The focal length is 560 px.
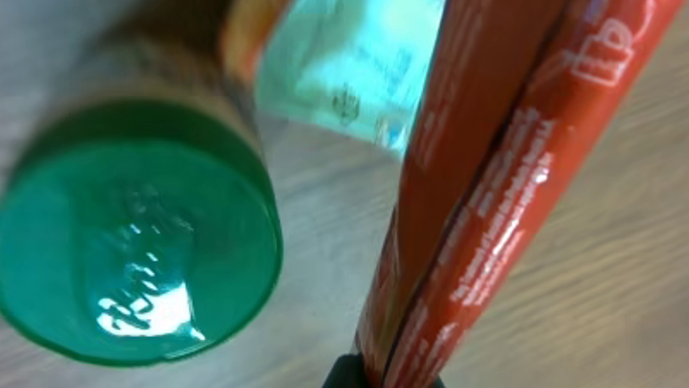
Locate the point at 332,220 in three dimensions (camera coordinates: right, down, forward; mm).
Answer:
(-5, 12, 247)

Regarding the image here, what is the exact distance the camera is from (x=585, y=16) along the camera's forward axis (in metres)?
0.051

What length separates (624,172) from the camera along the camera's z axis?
277 mm

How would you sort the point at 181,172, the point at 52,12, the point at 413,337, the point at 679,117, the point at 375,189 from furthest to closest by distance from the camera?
the point at 679,117 > the point at 375,189 > the point at 52,12 > the point at 181,172 > the point at 413,337

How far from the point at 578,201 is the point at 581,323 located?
0.095m

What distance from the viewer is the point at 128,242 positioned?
0.128 meters

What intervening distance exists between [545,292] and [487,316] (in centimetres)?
3.7

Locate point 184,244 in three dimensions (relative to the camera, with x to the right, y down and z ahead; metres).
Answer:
(-0.036, 0.012, 0.133)

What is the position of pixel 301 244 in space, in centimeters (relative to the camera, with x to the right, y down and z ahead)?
(-1.8, 2.2, 24.9)

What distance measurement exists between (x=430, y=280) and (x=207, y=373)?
9.16 inches

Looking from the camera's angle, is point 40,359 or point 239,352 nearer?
point 40,359

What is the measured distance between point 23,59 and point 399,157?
139mm

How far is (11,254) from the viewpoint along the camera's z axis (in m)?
0.124

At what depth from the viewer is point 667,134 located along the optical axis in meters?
0.272

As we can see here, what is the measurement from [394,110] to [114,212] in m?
0.086

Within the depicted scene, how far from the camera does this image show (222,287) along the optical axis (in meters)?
0.142

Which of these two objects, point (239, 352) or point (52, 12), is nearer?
point (52, 12)

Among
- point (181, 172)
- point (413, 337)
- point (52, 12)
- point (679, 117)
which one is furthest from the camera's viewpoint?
point (679, 117)

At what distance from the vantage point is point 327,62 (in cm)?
16.1

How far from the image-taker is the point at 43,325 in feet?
0.437

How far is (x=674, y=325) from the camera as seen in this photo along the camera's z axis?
1.180 ft

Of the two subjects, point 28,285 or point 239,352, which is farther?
point 239,352

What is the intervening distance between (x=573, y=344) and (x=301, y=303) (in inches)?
7.26
